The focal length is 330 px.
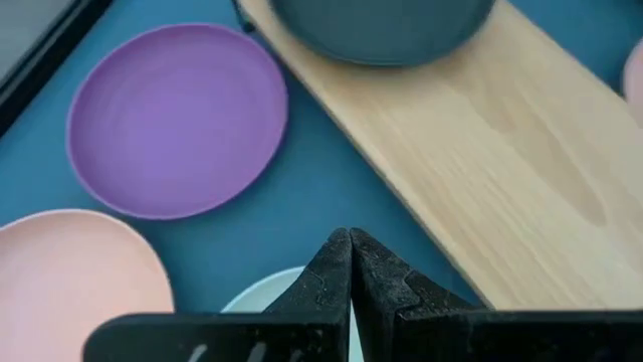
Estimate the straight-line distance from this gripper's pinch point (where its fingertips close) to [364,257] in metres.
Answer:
0.029

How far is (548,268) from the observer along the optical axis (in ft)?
0.733

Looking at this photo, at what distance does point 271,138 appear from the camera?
11.51 inches

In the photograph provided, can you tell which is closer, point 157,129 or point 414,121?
point 414,121

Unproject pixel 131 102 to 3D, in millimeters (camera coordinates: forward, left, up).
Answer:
(314, 188, 79)

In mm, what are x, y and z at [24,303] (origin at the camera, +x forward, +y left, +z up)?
(265, 246, -98)

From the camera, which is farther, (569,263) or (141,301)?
(141,301)

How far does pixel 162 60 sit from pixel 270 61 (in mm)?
116

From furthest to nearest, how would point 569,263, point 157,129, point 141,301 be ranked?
point 157,129
point 141,301
point 569,263

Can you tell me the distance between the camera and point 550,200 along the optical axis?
0.784 feet

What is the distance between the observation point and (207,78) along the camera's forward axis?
0.322 m

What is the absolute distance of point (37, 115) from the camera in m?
0.322

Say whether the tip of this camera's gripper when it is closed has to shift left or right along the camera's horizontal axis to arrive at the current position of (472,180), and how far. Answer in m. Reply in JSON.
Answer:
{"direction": "right", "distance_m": 0.103}

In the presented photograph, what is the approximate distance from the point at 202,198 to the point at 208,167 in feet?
0.115

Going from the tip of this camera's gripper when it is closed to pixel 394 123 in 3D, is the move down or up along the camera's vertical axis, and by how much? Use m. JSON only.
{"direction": "up", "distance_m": 0.068}

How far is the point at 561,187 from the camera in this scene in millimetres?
242

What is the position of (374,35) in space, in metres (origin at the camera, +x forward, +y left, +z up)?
(0.278, -0.043, 0.127)

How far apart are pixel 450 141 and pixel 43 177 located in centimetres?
36.7

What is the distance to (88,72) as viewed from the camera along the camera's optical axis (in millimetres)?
303

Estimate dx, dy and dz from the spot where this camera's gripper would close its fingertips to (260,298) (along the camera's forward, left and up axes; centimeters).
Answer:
(14.1, 5.9, -6.9)

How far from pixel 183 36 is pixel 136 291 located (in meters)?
0.245

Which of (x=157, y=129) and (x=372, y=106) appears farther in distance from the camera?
(x=157, y=129)

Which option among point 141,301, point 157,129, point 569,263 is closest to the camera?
point 569,263

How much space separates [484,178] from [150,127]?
0.981 ft

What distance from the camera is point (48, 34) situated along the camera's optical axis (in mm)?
335

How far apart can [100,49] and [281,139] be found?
0.233 meters

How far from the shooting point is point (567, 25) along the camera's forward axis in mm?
333
